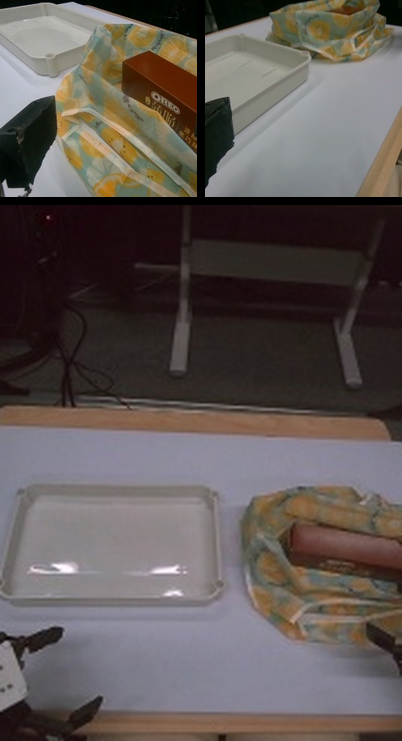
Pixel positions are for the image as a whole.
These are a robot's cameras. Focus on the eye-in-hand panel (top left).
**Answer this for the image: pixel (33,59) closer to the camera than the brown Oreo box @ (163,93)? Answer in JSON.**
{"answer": false}

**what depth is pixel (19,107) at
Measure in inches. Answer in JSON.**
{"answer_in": 9.8}

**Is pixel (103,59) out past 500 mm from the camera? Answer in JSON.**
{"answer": false}

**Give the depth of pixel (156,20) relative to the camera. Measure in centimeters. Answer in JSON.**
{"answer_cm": 163.1}

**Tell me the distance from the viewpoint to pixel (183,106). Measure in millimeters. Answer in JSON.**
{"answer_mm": 175}

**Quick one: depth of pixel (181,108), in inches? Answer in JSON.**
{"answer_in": 7.0}

